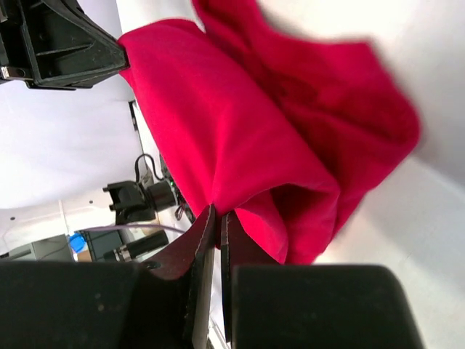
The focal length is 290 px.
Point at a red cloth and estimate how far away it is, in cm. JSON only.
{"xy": [276, 116], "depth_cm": 16.8}
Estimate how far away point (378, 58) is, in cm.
14.4
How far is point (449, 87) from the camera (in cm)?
12.1
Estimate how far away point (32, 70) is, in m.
0.24
